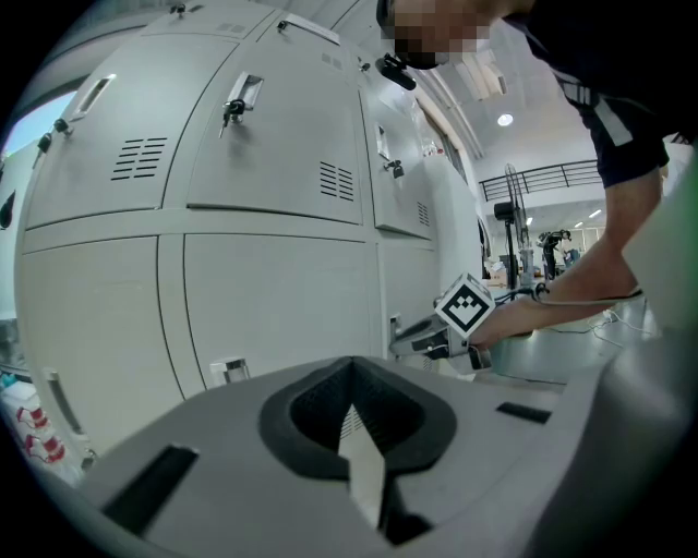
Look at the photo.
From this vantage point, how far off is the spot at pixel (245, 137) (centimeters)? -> Approx. 15.8 centimeters
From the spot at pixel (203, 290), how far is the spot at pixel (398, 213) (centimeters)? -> Approx. 35.4 centimeters
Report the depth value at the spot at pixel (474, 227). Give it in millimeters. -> Approx. 661 millimeters
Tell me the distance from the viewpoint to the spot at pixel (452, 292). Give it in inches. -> Approx. 8.3 inches
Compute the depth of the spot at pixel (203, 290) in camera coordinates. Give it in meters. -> Approx. 0.141 meters
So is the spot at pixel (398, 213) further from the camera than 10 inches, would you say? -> Yes
